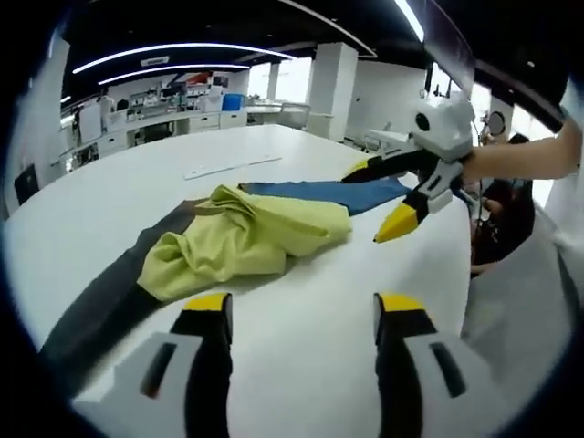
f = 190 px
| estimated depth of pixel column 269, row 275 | 8.6 in. |
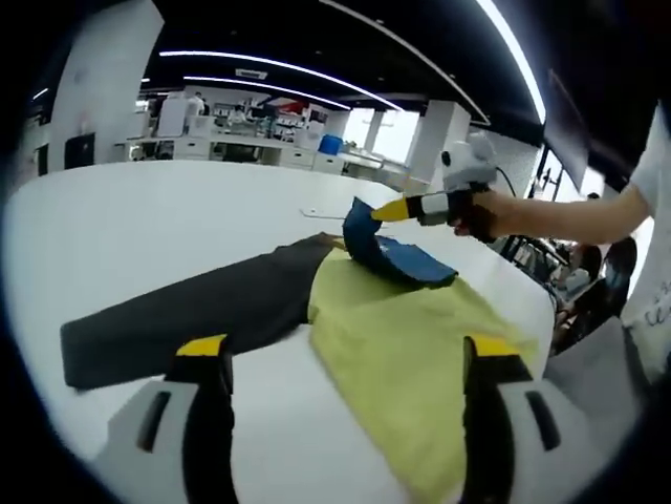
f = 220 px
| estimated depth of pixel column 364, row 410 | 6.1 in. |
